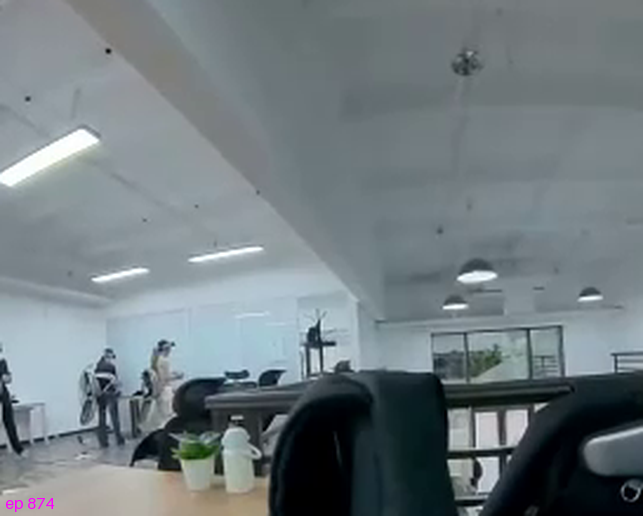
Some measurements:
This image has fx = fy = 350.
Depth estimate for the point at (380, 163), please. Around 474 centimeters
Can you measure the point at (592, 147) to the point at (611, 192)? Around 147 centimeters
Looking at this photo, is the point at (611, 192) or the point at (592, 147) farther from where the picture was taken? The point at (611, 192)
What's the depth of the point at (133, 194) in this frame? Around 495 centimeters
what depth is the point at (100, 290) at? Around 640 centimeters
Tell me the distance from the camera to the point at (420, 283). Around 706 centimeters
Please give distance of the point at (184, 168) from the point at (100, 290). Around 350 centimeters
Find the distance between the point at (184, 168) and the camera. Around 457 centimeters
